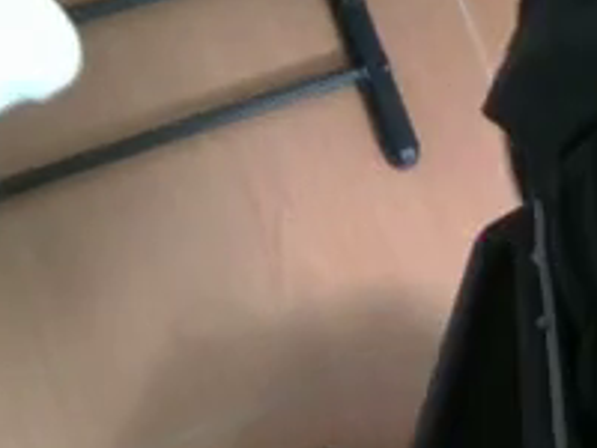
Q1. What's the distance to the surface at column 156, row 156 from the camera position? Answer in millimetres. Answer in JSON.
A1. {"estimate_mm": 1195}

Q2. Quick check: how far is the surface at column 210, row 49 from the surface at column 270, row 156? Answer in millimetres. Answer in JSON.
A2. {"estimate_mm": 144}

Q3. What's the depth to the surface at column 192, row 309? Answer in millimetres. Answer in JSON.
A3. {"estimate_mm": 1169}

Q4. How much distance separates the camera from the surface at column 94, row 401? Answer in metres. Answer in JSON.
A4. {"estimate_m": 1.16}

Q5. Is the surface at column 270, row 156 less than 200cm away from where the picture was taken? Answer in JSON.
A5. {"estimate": true}

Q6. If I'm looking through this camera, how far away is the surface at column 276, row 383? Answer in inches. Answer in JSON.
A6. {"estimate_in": 45}

